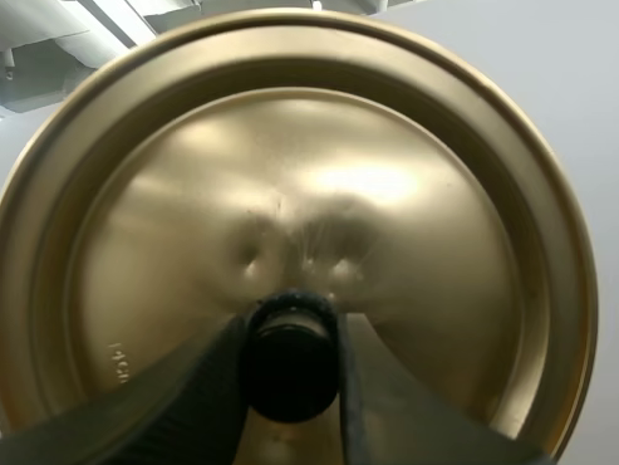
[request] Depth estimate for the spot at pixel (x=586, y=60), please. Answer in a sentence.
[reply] From the lens, the spot at pixel (x=586, y=60) is about 45.7cm away.
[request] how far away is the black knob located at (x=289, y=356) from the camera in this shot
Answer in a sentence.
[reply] The depth of the black knob located at (x=289, y=356) is 11.6cm.
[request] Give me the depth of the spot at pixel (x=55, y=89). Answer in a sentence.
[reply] Seen from the camera, the spot at pixel (x=55, y=89) lies at a depth of 374.0cm.
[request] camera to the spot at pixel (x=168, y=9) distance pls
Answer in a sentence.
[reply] From the lens, the spot at pixel (x=168, y=9) is about 292.1cm away.
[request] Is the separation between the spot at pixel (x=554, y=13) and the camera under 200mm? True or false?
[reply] false
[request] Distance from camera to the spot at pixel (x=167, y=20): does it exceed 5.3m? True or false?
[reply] false
